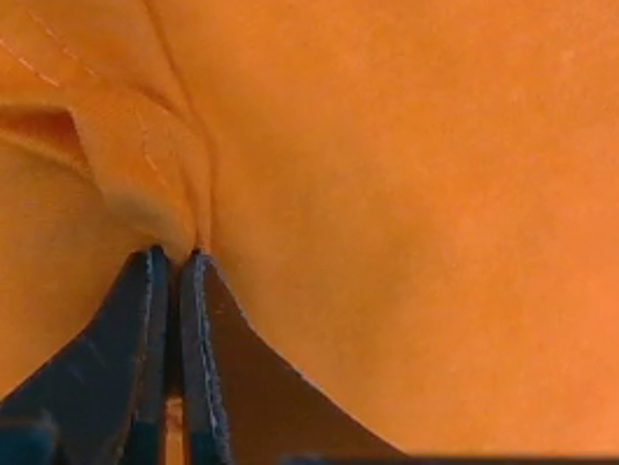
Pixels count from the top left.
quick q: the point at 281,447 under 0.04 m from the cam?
no

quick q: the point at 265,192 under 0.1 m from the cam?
no

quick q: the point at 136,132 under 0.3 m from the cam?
yes

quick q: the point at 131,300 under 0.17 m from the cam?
yes

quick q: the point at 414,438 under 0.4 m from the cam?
yes

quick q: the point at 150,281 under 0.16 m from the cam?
yes

